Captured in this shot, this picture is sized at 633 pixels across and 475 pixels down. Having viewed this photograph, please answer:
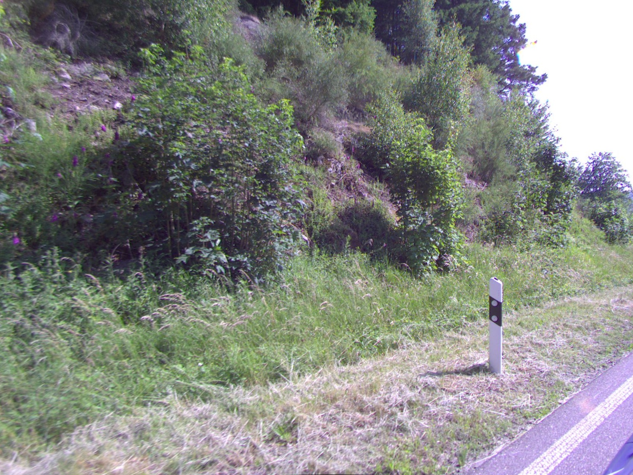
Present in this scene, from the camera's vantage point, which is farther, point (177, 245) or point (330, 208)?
point (330, 208)

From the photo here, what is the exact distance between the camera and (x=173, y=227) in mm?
6251

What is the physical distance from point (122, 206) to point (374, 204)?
5.98m

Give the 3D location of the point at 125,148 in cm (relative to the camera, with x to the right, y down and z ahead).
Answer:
(-304, -137, 642)

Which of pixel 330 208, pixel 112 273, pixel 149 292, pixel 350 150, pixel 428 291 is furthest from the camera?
pixel 350 150

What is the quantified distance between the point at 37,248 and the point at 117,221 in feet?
3.26

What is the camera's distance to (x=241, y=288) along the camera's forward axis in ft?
18.4

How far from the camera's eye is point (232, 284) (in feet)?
18.9

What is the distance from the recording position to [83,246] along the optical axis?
18.1 feet

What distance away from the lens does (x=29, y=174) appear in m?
6.13

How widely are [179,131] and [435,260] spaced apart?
6144mm

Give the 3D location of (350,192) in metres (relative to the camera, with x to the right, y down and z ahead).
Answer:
(0.92, -1.13, 10.30)

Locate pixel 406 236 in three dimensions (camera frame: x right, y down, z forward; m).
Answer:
(1.98, -0.01, 8.45)

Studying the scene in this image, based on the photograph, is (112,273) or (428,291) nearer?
(112,273)

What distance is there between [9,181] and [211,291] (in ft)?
11.0

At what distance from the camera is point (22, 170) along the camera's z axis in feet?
19.2

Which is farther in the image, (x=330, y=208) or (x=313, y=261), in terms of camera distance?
(x=330, y=208)

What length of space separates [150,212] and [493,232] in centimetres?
1016

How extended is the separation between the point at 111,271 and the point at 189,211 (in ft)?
5.76

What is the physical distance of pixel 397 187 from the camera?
9.23 m

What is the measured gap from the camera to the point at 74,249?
17.7 ft

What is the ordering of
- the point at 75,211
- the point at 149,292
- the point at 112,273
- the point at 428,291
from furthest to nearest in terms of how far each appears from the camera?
the point at 428,291 → the point at 75,211 → the point at 112,273 → the point at 149,292

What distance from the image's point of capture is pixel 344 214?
9.59 metres
